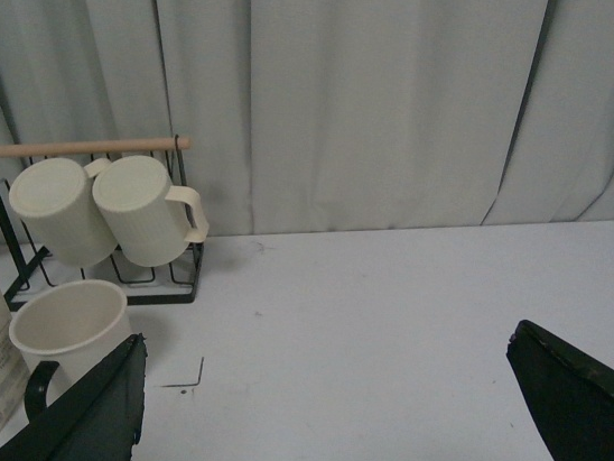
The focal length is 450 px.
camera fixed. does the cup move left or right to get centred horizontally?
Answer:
right
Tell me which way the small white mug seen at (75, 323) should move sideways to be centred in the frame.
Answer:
right
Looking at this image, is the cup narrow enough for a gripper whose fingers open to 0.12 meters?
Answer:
yes
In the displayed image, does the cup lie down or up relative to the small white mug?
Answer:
up
